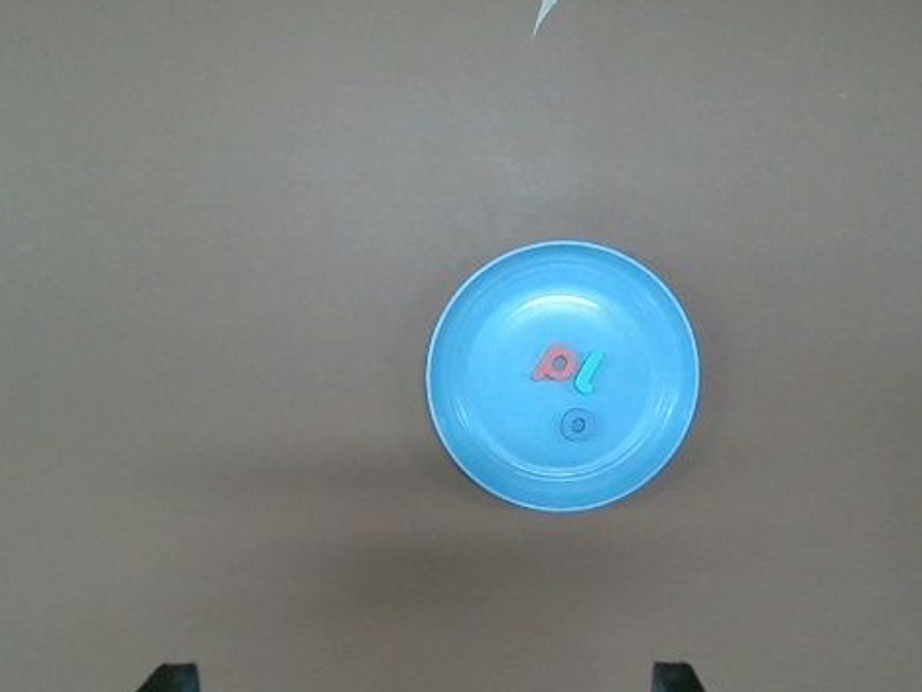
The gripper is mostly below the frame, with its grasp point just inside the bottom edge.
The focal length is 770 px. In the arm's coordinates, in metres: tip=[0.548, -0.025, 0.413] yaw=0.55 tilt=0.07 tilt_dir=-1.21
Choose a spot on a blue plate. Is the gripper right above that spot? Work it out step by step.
Blue plate: at (491, 440)
Where the gripper would land: (470, 387)
Gap right in the image ≈ 0.015 m
Gap up in the image ≈ -0.041 m
Image right, in the arm's axes = (cos(yaw), sin(yaw)) = (cos(0.55), sin(0.55)) = (0.853, 0.523)
Image up, in the arm's axes = (-sin(yaw), cos(yaw)) = (-0.523, 0.853)
Move = gap right × image right + gap up × image up = 0.015 × (0.853, 0.523) + (-0.041) × (-0.523, 0.853) = (0.034, -0.027) m
New position = tip + move = (0.548, -0.025) + (0.034, -0.027) = (0.582, -0.052) m
Length of the move = √(0.034² + (-0.027)²) = 0.043 m
Lined up (within 0.02 m)? 0.043 ≥ 0.02, so no
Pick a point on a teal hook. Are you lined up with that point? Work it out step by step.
Teal hook: at (588, 371)
Where the gripper would land: (470, 387)
Gap right in the image ≈ 0.087 m
Gap up in the image ≈ 0.010 m
Image right, in the arm's axes = (cos(yaw), sin(yaw)) = (cos(0.55), sin(0.55)) = (0.853, 0.523)
Image up, in the arm's axes = (-sin(yaw), cos(yaw)) = (-0.523, 0.853)
Move = gap right × image right + gap up × image up = 0.087 × (0.853, 0.523) + 0.010 × (-0.523, 0.853) = (0.069, 0.054) m
New position = tip + move = (0.548, -0.025) + (0.069, 0.054) = (0.617, 0.029) m
Length of the move = √(0.069² + 0.054²) = 0.088 m
Lined up (within 0.02 m)? 0.088 ≥ 0.02, so no
